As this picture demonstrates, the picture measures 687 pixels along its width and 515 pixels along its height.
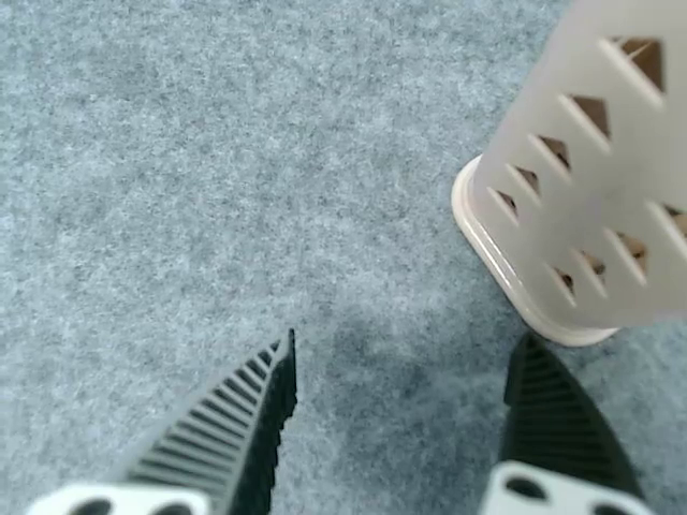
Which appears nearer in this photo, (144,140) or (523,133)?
(523,133)

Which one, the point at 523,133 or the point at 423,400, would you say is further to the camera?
the point at 423,400

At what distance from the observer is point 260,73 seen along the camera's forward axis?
15.9 centimetres

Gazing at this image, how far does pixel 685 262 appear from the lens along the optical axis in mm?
82

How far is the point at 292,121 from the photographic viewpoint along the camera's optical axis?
0.509 ft

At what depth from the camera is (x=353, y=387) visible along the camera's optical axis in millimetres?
138

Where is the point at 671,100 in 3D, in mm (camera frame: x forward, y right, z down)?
(70, 47, -23)

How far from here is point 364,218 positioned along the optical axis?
14.8 cm

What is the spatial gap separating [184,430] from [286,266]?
66 mm

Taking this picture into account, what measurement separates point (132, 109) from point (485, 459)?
150mm

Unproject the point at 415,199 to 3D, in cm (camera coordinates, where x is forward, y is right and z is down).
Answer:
(15.0, 2.3, -1.9)

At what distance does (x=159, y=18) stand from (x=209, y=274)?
0.09 meters

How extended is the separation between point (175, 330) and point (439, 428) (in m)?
0.08

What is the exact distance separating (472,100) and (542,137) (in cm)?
6.1

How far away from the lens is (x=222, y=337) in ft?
0.46

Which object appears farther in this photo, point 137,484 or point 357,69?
point 357,69

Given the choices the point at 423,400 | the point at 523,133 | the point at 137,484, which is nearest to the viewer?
the point at 137,484

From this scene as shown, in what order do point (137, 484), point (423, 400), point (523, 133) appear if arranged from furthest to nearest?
1. point (423, 400)
2. point (523, 133)
3. point (137, 484)

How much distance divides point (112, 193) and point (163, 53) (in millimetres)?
50

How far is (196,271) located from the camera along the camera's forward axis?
14.5 cm

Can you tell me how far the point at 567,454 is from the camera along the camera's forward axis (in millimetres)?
81

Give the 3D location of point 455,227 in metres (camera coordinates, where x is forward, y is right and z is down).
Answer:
(0.148, 0.035, -0.010)

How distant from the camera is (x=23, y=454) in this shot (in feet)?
0.44
